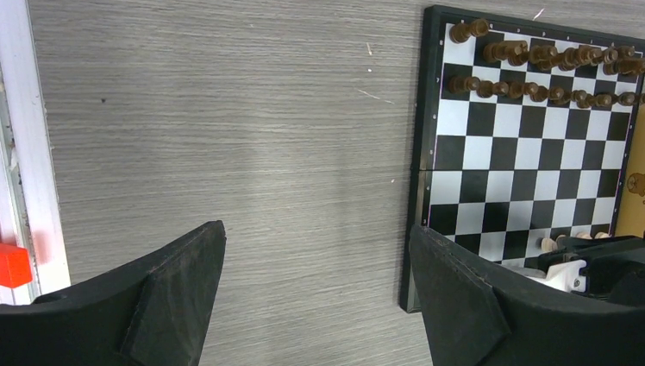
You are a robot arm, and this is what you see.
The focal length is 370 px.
Query: I'm wondering how far the board at column 526, row 167 is from pixel column 299, row 359.
Result: about 29.6 centimeters
Query: So how far away from us is the board at column 526, row 167 in this picture?
Result: about 37.8 centimeters
Query: I'm trying to figure out how much farther back pixel column 629, row 211 is than pixel column 485, row 264. Any idea?
Result: about 33.8 centimeters
Query: how far between pixel column 247, row 135 and pixel column 159, row 68
Result: about 8.0 centimeters
Query: Depth reading at pixel column 69, row 233?
Result: about 27.3 centimeters
